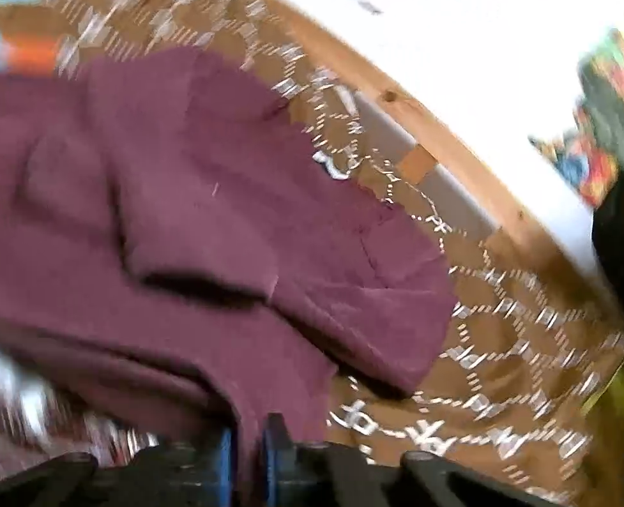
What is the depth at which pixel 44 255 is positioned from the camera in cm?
19.3

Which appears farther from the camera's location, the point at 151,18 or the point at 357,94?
the point at 357,94

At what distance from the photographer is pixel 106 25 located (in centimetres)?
46.1

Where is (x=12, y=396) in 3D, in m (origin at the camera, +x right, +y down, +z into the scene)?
(-0.116, 0.054, 0.151)

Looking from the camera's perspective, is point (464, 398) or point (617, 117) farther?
point (617, 117)

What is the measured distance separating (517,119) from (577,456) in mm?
593

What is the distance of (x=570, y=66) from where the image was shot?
70.3cm

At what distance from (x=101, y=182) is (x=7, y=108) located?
3.62 inches

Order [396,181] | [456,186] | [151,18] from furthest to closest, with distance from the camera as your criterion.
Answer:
1. [456,186]
2. [396,181]
3. [151,18]

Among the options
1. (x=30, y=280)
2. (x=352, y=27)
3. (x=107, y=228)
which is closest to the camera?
(x=30, y=280)

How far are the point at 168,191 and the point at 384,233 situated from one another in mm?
330

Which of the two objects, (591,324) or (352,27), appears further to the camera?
(352,27)

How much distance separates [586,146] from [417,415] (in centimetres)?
63.9

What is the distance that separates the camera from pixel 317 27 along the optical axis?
79.2 centimetres

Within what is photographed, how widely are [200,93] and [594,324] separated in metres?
0.550

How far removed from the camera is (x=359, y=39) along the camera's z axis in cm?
83.6

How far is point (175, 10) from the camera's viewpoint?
0.549 m

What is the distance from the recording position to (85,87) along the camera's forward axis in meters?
0.340

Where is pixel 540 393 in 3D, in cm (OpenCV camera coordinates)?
(22.8, 12.7, 41.0)

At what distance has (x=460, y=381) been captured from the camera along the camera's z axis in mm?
420

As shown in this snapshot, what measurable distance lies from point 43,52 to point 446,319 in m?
0.470

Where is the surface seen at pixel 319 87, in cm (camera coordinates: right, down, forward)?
(1.7, -25.4, 69.6)

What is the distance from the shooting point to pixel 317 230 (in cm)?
46.9
